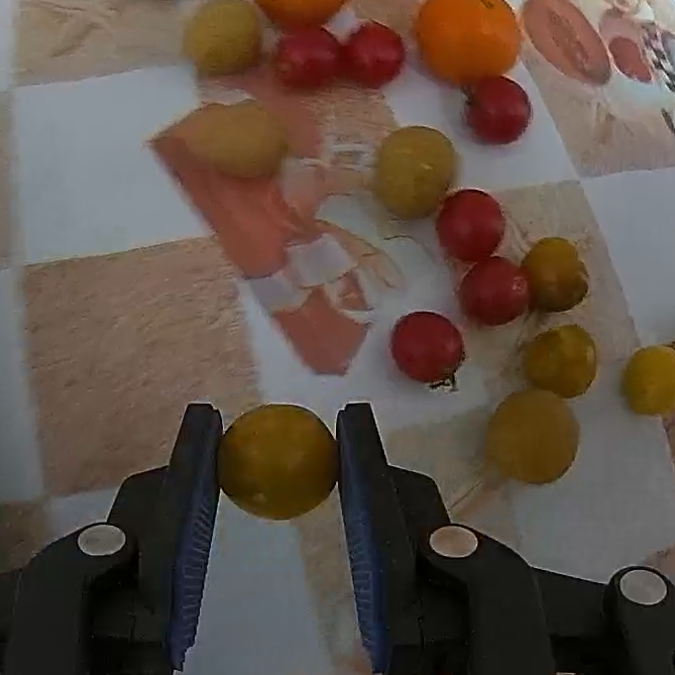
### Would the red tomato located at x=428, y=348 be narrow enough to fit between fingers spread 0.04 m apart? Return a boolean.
True

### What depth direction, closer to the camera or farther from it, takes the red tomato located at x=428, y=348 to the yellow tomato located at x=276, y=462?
closer

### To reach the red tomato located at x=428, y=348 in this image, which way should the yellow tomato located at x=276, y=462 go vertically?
up

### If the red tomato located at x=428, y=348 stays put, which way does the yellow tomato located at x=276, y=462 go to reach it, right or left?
right

